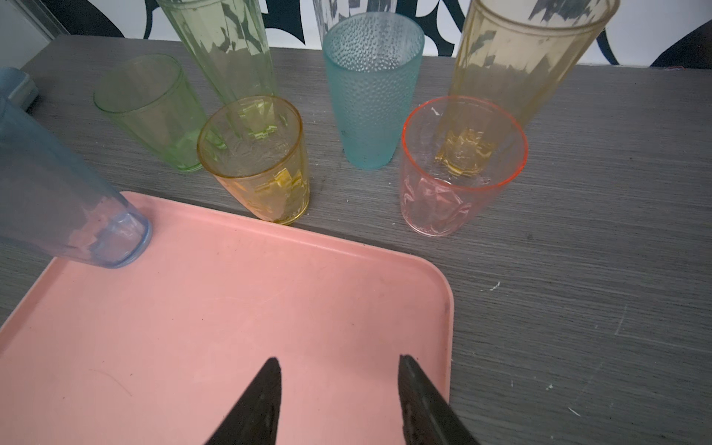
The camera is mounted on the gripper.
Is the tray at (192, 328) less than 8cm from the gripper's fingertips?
nope
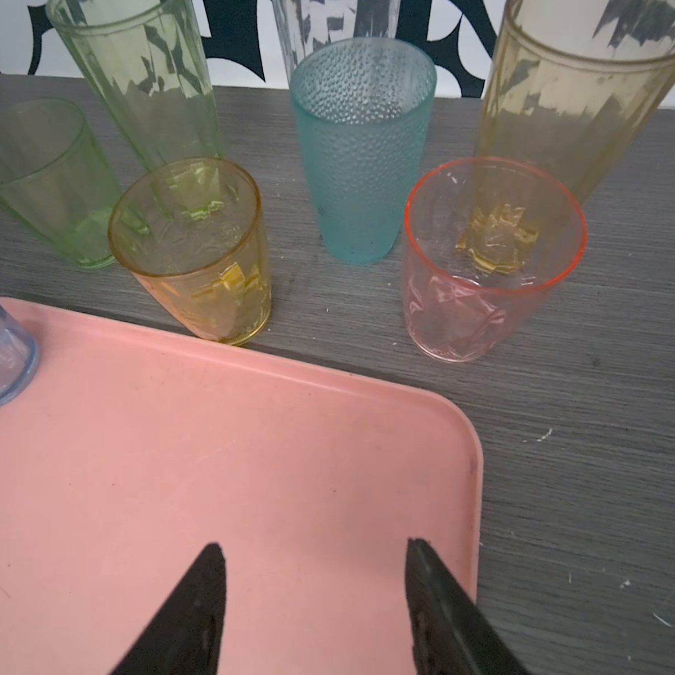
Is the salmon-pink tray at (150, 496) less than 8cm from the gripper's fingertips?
nope
